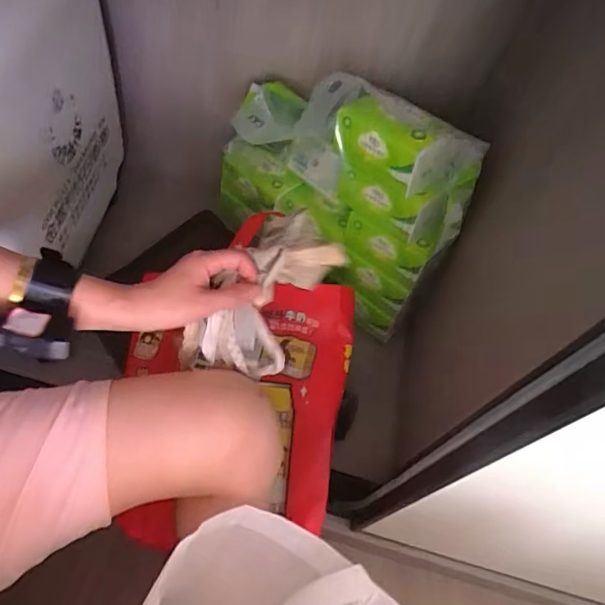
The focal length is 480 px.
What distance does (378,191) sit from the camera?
64.9cm

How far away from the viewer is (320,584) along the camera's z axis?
0.42 metres

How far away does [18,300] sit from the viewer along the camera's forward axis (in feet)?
1.27

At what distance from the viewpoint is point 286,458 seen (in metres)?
0.64

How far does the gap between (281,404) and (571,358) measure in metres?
0.44

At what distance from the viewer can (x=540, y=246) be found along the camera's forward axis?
35.27 inches

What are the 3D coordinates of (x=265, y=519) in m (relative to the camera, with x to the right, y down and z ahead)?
(-0.036, 0.205, 0.454)

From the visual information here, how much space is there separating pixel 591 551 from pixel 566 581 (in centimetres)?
11.9

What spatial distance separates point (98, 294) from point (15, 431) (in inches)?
5.37

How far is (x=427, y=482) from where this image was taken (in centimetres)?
43.5

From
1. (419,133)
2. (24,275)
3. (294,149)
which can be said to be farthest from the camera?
(294,149)

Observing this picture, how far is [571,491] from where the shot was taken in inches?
18.88

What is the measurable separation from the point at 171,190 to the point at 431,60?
0.53 metres

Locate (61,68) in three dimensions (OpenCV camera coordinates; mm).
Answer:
(-428, -417, 808)

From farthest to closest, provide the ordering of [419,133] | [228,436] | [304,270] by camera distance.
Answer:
[419,133], [304,270], [228,436]

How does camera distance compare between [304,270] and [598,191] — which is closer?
[304,270]

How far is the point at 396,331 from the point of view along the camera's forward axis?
2.738ft

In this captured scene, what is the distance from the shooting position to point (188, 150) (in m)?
0.91

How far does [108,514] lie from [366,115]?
1.773ft

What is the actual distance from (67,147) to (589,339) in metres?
0.62

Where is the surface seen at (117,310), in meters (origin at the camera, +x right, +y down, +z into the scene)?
(-0.162, 0.007, 0.404)

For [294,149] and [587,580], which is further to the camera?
[294,149]

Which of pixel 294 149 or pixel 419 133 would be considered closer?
pixel 419 133
